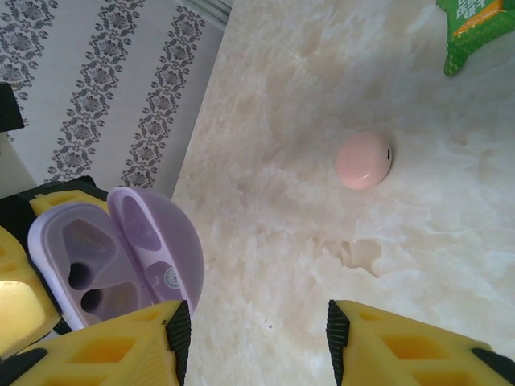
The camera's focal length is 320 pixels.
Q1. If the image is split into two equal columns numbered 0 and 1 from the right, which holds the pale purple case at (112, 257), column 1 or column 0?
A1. Column 1

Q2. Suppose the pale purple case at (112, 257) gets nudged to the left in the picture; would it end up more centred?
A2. No

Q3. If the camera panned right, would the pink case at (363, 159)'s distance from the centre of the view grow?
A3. No

